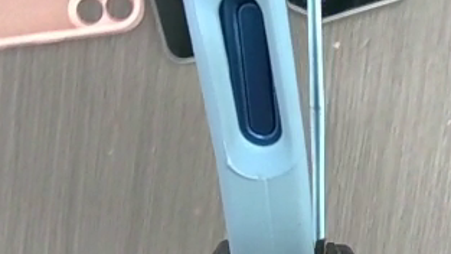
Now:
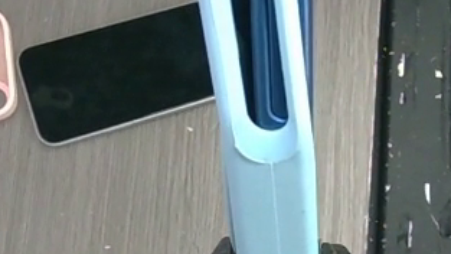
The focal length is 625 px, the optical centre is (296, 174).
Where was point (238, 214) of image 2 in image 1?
moved
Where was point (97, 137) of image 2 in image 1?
hidden
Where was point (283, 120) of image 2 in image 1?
moved
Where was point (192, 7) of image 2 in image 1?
out of view
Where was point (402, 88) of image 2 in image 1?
out of view
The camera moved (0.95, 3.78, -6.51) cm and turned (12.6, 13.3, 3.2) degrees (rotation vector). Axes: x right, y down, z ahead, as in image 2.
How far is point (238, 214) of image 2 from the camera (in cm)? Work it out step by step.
Match in image 1: it moved, so can't triangulate
Estimated depth ~ 8.6 cm
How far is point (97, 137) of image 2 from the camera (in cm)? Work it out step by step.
Match in image 1: hidden, so can't triangulate
Estimated depth ~ 41.6 cm
